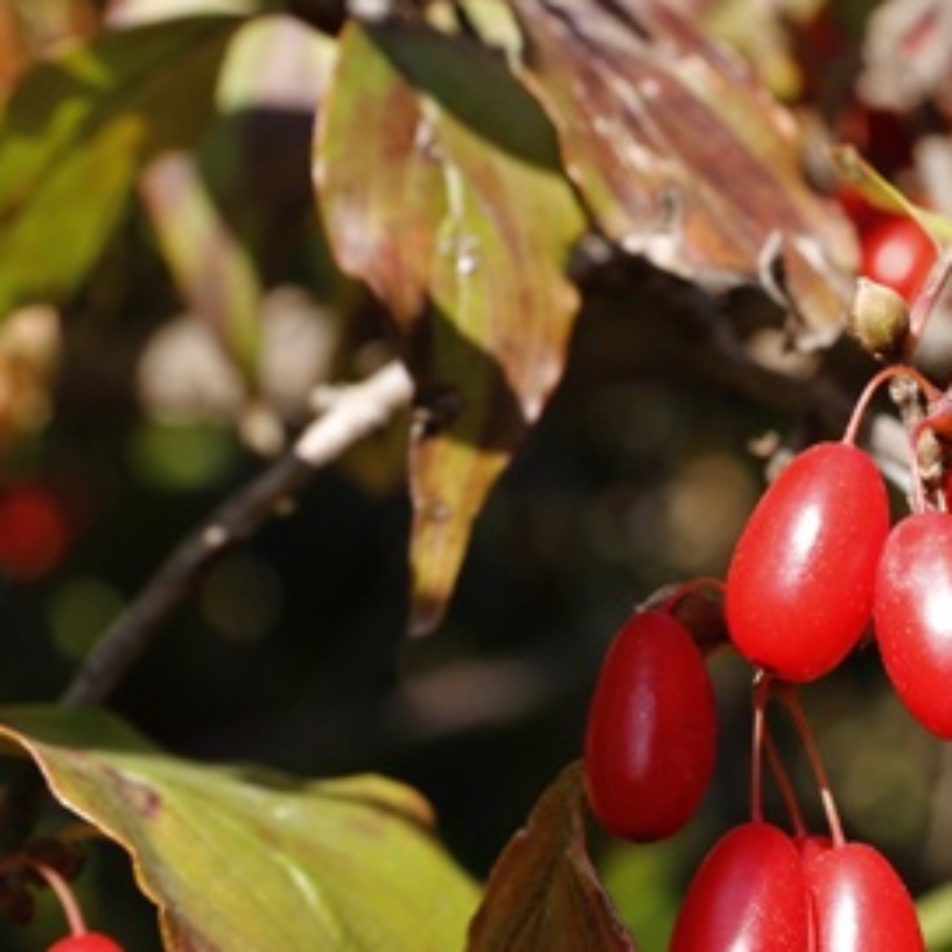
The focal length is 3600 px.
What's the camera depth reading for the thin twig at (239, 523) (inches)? 10.5
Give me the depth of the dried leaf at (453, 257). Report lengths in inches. 9.9
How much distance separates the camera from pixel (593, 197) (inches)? 9.9
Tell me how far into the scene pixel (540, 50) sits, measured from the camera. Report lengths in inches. 10.4
